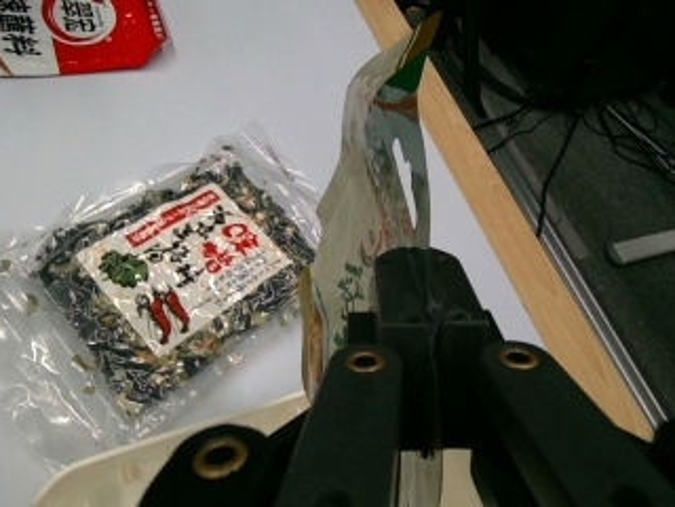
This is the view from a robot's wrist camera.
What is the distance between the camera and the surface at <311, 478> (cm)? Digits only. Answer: 5.0
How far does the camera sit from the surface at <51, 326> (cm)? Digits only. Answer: 32.4
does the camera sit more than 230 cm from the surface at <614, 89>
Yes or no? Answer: No
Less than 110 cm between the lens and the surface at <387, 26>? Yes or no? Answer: Yes
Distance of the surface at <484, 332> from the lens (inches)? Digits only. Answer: 3.1
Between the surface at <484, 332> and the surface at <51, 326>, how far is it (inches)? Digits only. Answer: 13.0
